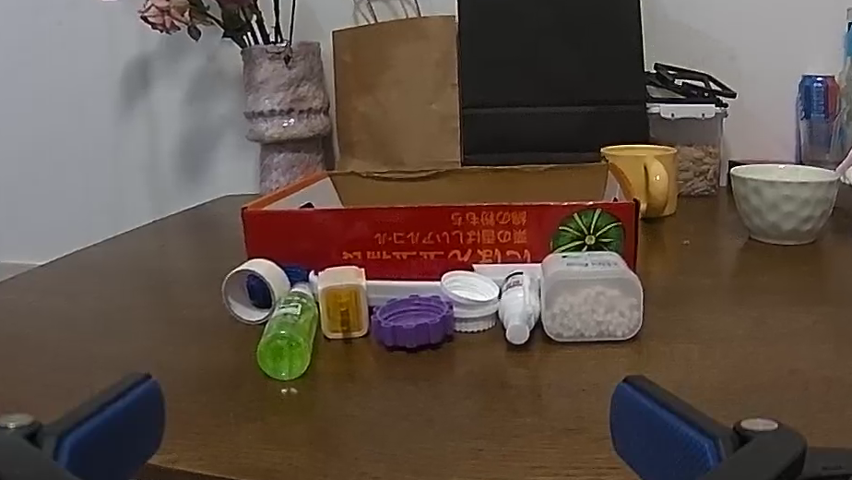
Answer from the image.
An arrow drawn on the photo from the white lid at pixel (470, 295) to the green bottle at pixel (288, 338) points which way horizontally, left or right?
left
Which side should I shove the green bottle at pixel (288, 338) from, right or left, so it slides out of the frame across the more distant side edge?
left
